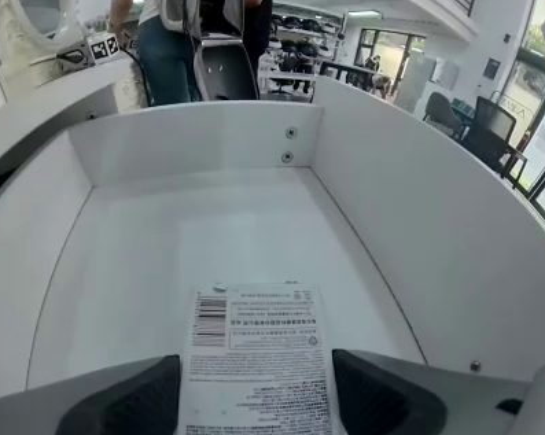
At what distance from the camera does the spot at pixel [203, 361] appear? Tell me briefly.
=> Maybe 7.2 cm.
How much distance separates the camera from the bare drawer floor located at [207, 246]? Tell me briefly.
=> It's 16.7 cm away.
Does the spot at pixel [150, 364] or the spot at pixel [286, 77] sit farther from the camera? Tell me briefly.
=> The farther one is the spot at pixel [286, 77].
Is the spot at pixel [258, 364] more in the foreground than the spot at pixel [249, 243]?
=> Yep.
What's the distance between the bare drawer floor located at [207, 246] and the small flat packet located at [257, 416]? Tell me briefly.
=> About 13.1 cm, straight-line.
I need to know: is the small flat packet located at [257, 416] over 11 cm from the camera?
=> Nope.
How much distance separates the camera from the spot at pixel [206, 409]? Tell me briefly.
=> It's about 5.8 cm away.
